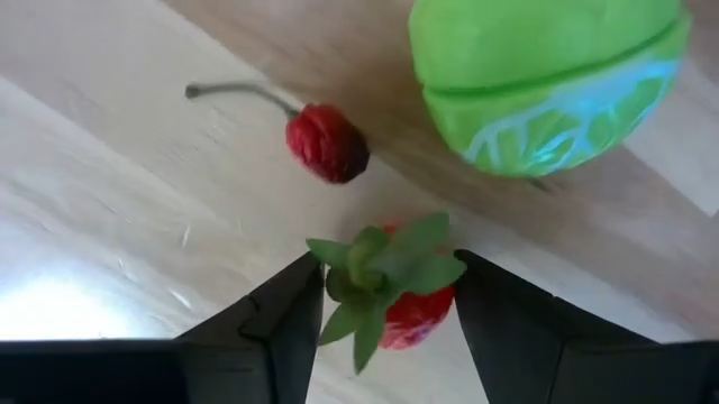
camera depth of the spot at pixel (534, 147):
7.4 centimeters
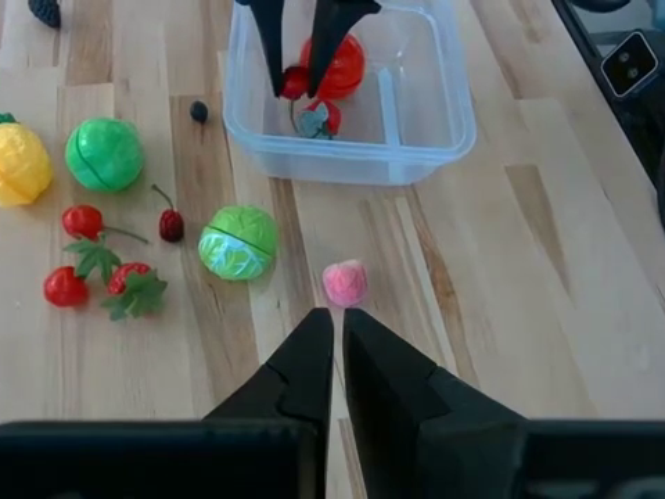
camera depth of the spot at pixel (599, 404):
32.1 centimeters
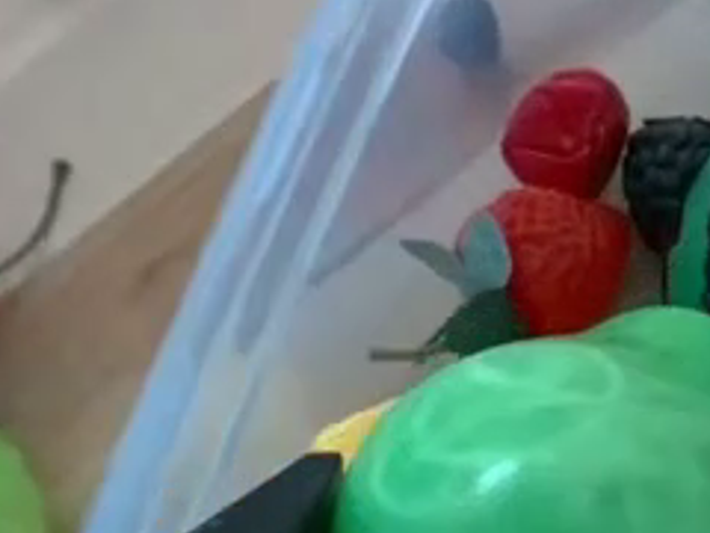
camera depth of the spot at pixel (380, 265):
21.0 centimeters
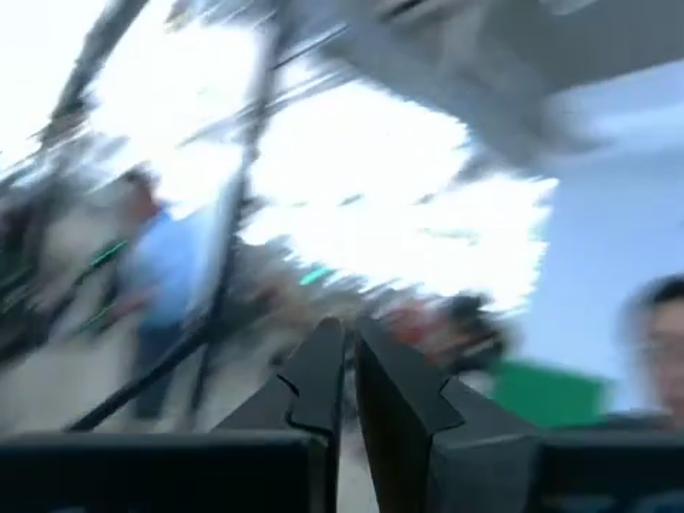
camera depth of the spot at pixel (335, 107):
298.2 centimeters
